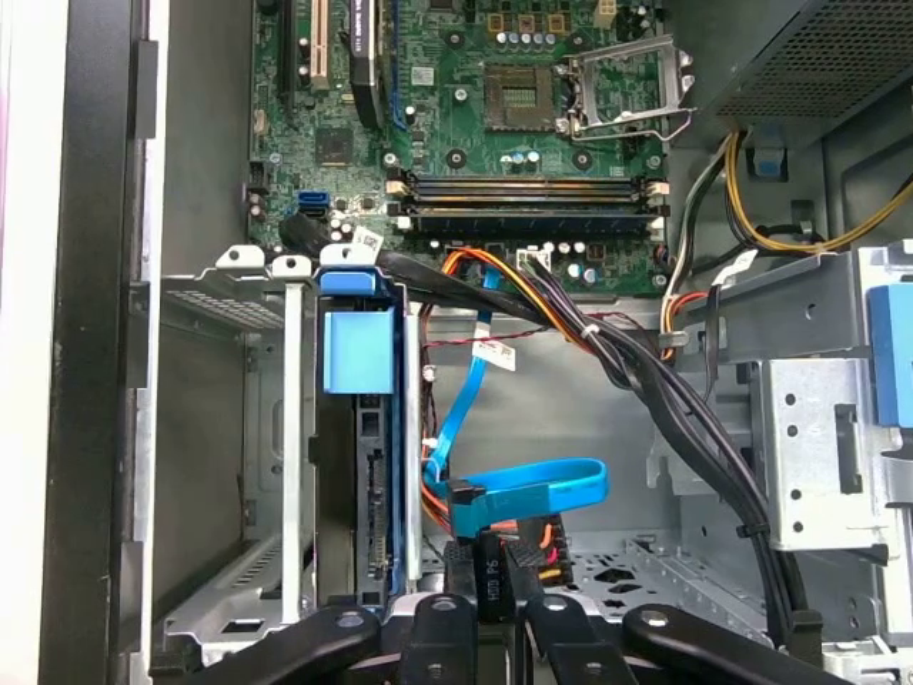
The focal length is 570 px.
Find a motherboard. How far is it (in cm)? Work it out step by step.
Location: (410, 122)
Endpoints: (251, 147), (662, 147)
Span in pixels = 662 - 251 = 411 px
True span ≈ 24.2 cm
Depth = focal length × true span / span in pixels = 570 × 24.2 / 411 = 33.6 cm
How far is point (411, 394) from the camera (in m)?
0.190
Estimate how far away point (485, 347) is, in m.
0.277
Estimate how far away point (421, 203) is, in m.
0.320
